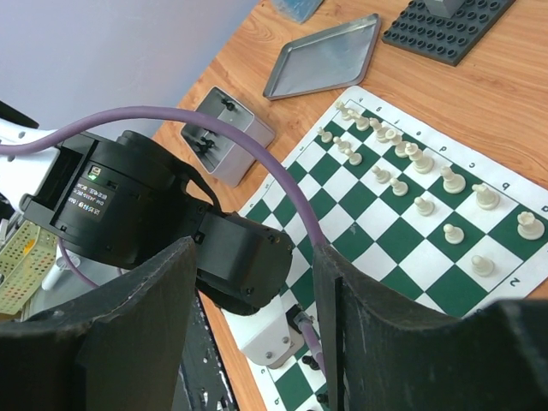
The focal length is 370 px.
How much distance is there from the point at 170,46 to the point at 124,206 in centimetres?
72.1

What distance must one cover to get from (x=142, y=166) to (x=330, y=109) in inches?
13.90

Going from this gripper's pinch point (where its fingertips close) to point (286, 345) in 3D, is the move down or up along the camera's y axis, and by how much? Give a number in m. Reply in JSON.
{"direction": "down", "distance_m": 0.106}

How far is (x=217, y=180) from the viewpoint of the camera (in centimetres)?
63.6

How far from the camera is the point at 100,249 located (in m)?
0.219

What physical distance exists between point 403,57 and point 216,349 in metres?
0.449

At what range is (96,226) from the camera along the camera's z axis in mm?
218

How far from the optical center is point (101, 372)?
6.4 cm

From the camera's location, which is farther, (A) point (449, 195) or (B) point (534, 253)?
(A) point (449, 195)

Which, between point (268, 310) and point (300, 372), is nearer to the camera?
point (268, 310)

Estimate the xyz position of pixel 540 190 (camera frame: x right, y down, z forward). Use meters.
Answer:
(0.224, -0.013, 0.309)

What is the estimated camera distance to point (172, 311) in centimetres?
10.9

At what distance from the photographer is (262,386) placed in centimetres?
40.7

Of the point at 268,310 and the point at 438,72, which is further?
the point at 438,72

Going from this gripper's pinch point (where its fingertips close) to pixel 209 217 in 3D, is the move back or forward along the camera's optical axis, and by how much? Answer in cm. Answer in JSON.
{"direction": "forward", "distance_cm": 10.1}

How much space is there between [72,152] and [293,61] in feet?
1.580

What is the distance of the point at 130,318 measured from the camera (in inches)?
3.06

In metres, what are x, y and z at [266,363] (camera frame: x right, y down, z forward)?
(-0.007, 0.140, 0.325)

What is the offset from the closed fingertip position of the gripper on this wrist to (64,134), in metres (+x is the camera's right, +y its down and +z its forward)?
(-0.124, -0.062, 0.079)

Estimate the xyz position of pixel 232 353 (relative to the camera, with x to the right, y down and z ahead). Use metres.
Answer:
(-0.052, 0.183, 0.455)

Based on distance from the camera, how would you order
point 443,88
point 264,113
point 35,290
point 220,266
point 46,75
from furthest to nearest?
point 35,290 → point 46,75 → point 264,113 → point 443,88 → point 220,266

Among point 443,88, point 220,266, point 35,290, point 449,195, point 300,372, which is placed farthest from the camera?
point 35,290

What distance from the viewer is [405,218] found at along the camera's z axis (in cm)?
37.8

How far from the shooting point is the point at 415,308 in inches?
3.06

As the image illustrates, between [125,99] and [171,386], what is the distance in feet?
2.854

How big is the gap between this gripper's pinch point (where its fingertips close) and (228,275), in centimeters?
8.9

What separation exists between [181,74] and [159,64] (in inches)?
2.22
